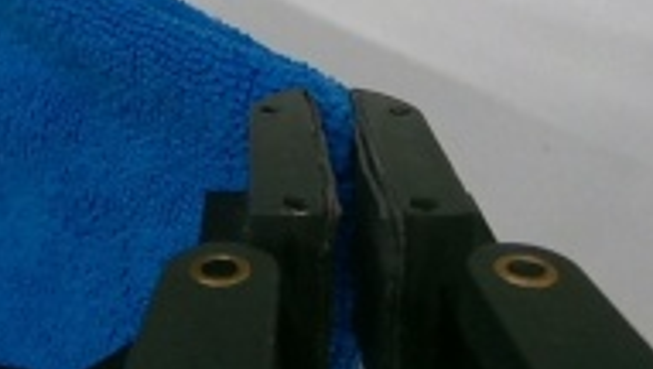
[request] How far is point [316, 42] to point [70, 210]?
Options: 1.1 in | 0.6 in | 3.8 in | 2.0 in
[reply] 3.8 in
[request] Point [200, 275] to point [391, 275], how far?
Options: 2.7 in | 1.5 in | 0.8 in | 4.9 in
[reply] 0.8 in
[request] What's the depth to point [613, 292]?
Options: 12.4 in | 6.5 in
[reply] 6.5 in
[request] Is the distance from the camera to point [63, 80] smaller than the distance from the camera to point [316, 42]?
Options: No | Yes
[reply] Yes
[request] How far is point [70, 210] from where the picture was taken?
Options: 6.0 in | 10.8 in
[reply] 6.0 in
